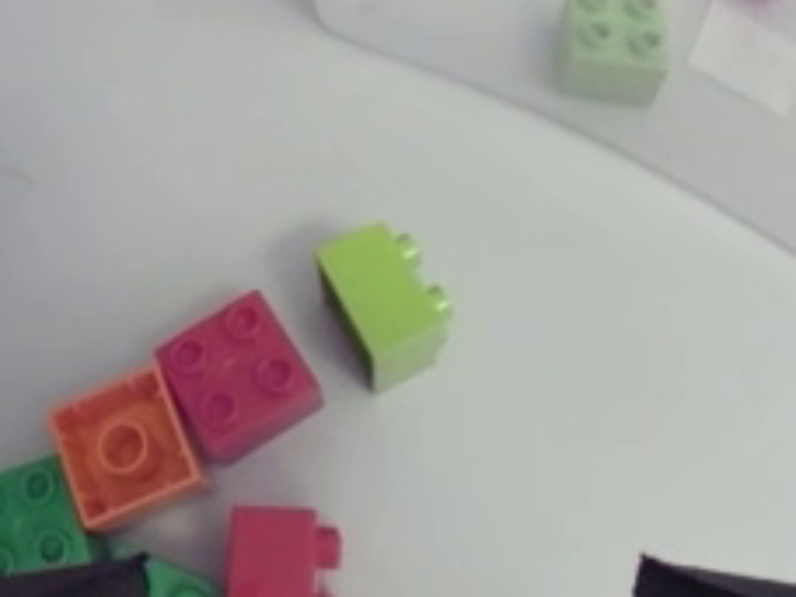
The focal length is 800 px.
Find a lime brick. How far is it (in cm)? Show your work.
Position in the image: (385, 301)
Edge pixels: (343, 322), (428, 279)
Span in pixels = sqrt((428 - 343)^2 + (322 - 279)^2) = 95 px
Real span: about 2.2 cm
Distance = focal length * real span / span in pixels = 800 * 2.2 / 95 = 18.5 cm
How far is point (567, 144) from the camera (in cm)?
23.7
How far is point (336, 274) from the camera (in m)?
0.189
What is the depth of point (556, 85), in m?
0.242
